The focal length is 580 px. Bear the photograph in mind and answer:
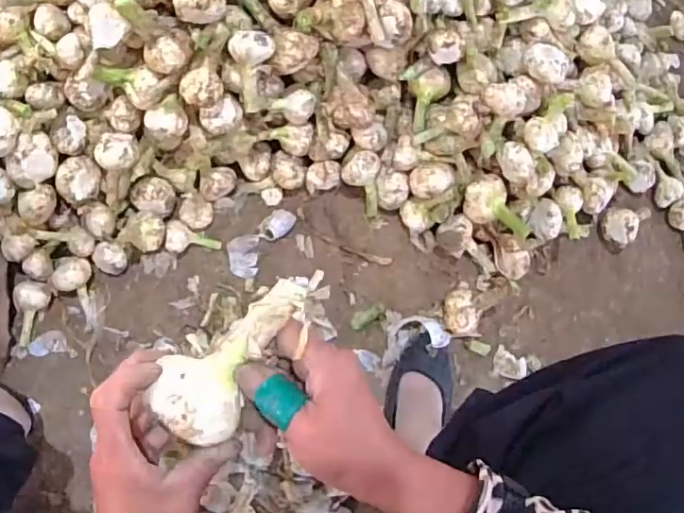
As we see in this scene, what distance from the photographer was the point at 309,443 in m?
0.309

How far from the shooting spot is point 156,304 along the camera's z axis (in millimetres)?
710

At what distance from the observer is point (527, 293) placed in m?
0.786

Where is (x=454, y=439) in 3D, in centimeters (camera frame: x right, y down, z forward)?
(12.3, 18.4, 57.2)

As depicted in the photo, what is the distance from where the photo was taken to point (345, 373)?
32.1 cm

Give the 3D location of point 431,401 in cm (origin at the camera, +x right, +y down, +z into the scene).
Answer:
(11.5, 17.2, 68.7)

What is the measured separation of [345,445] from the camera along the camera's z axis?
0.312 m

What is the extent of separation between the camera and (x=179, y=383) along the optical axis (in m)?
0.302

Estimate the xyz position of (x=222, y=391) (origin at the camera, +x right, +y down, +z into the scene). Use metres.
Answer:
(-0.064, 0.075, 0.310)

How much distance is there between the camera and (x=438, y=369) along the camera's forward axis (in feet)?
2.354

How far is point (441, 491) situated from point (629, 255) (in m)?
0.646

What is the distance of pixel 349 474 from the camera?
0.313 meters

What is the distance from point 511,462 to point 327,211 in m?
0.423

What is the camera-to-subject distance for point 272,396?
317mm
